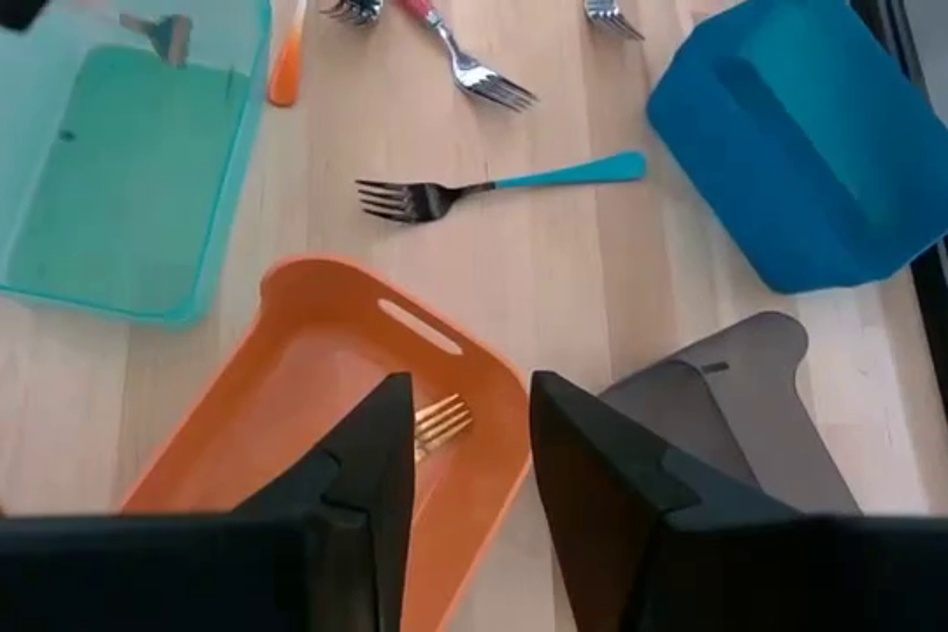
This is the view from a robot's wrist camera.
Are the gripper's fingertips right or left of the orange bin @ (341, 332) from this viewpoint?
right
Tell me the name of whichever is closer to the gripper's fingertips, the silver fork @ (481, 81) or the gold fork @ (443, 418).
gold fork
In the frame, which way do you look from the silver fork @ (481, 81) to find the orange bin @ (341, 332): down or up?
down
